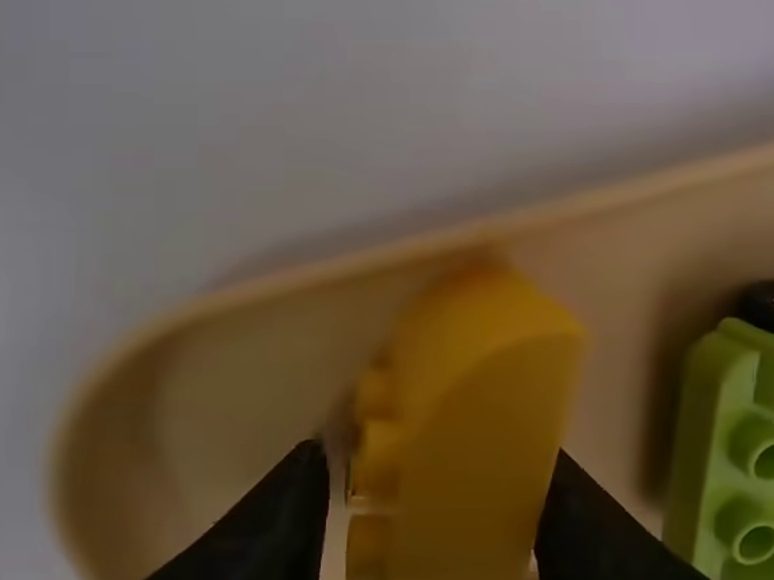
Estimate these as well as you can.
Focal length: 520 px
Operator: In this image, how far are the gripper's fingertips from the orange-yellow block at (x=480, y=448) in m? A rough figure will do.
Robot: 0.03 m
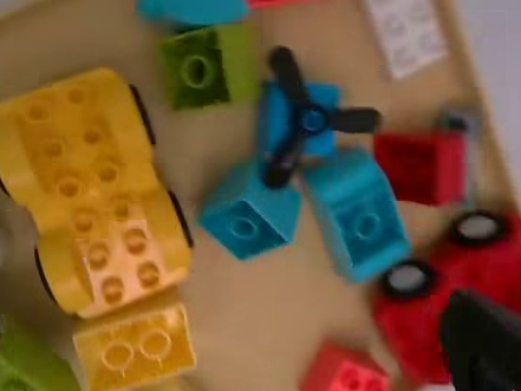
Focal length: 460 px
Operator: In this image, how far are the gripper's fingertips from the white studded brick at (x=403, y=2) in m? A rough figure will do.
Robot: 0.19 m
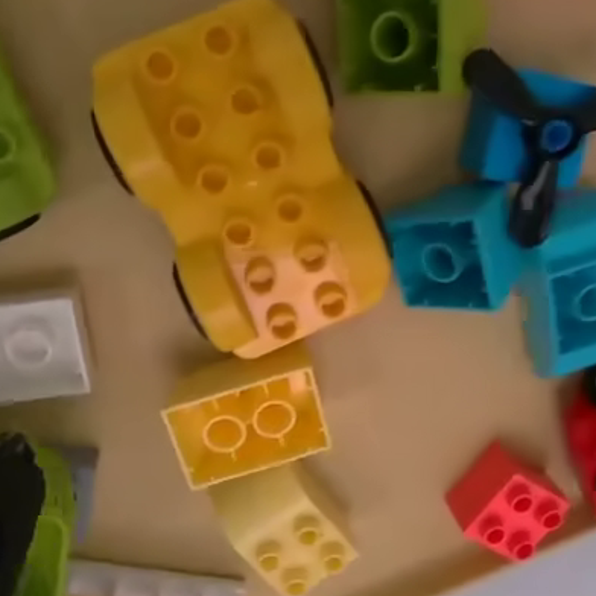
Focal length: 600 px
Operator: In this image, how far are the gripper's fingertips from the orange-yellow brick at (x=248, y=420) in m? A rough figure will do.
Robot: 0.10 m
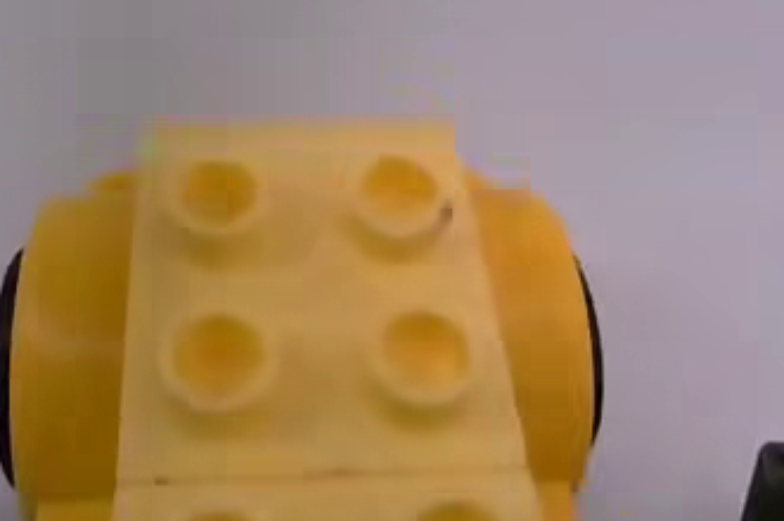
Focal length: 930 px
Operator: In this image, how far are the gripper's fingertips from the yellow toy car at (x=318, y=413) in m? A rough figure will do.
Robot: 0.03 m
